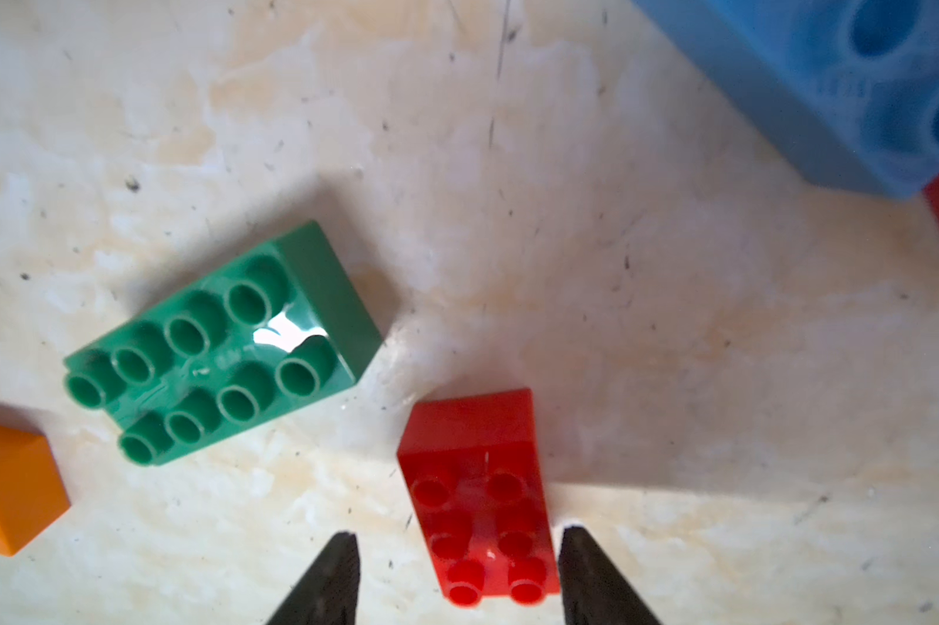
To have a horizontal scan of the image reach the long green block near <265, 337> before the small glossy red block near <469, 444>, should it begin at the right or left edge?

left

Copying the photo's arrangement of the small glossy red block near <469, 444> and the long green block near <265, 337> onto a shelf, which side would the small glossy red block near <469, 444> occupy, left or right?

right

